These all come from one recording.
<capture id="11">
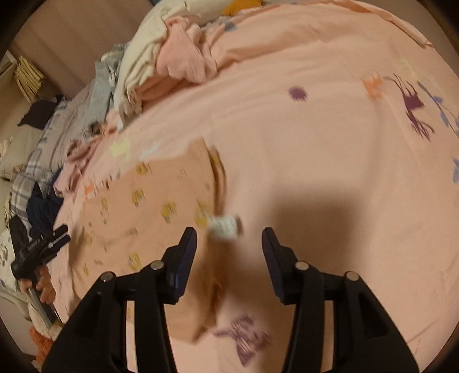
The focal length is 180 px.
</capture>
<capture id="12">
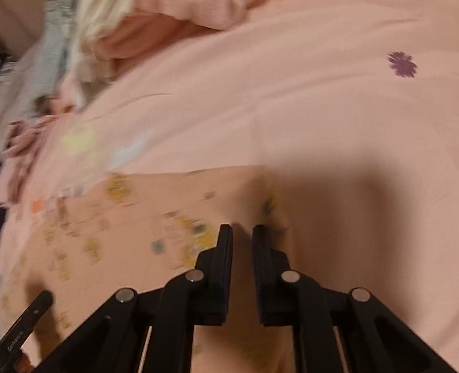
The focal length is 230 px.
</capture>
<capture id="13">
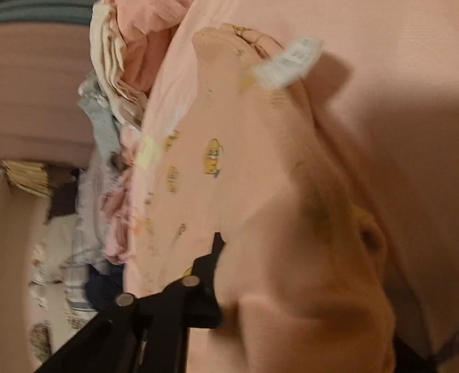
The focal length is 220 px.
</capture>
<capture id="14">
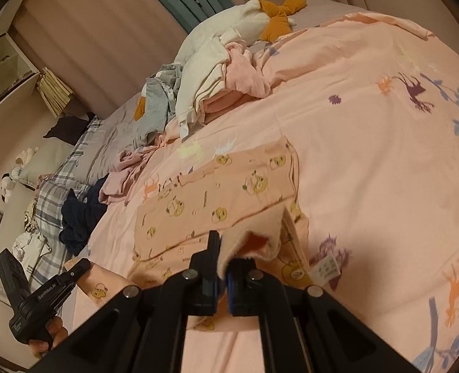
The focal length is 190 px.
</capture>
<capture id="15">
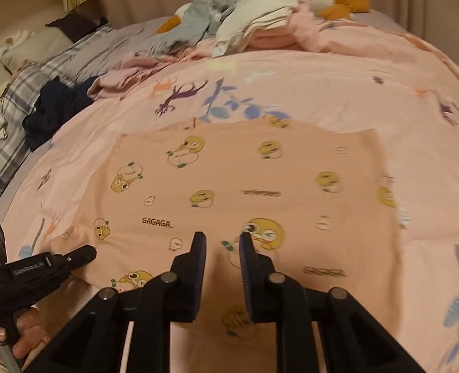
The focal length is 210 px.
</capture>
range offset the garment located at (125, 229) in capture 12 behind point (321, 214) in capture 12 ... 0.05 metres.
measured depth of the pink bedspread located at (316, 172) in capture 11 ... 0.15 metres.
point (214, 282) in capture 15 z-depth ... 0.15 metres.
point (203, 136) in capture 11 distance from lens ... 0.23 metres.
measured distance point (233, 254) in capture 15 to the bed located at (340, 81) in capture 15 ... 0.36 metres.
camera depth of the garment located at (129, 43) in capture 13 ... 0.23 metres.
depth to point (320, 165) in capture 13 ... 0.07 metres.
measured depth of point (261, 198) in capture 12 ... 0.13 metres.
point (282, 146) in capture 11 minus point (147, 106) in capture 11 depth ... -0.16 metres.
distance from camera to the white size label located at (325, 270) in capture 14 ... 0.17 metres.
